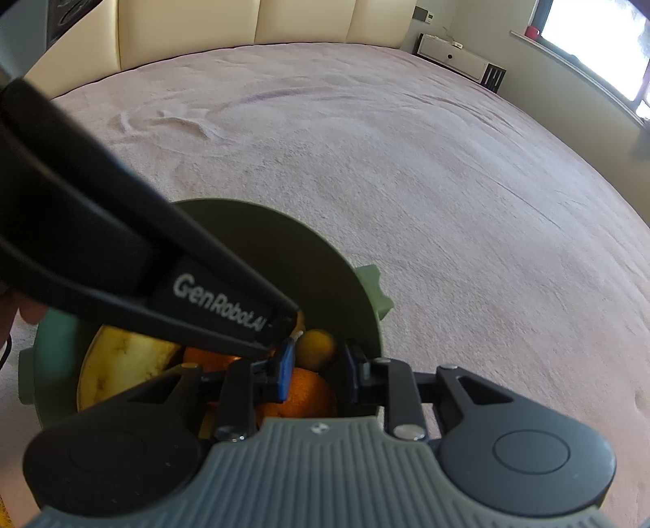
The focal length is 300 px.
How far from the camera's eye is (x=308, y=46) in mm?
880

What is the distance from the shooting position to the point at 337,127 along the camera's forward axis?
1.464 feet

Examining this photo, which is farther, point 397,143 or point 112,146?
point 397,143

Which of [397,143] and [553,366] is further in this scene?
[397,143]

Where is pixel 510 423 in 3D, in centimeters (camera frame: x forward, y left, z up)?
(5.4, -4.4, -3.4)

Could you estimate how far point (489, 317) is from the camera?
0.262 metres

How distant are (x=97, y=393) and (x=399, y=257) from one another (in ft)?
0.874

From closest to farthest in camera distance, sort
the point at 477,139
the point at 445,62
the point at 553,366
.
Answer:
the point at 553,366 < the point at 477,139 < the point at 445,62

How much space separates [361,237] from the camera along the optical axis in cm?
29.7

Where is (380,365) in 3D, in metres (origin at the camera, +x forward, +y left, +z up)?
(0.100, -0.021, -0.031)

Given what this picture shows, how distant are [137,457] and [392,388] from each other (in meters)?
0.067

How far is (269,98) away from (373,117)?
0.194 m

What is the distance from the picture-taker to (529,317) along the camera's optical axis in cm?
27.1

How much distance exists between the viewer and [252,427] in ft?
0.200

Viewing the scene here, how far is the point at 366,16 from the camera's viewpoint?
958 mm

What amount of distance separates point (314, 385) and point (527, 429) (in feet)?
0.315

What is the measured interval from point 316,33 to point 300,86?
0.639 metres

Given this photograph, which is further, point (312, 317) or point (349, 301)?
point (312, 317)

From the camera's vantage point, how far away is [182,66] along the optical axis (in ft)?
1.944

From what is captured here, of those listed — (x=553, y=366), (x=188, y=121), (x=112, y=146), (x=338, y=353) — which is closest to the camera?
(x=338, y=353)

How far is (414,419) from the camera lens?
0.063 meters

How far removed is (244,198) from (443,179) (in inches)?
11.20

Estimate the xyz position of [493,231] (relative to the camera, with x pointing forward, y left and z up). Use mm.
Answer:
(352, -226, 56)
